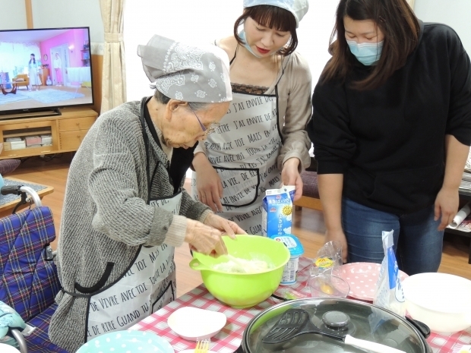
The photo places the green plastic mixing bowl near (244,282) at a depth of 2.02 metres.
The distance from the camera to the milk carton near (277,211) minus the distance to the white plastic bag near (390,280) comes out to 0.30 metres.
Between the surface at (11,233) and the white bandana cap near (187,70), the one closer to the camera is the white bandana cap near (187,70).
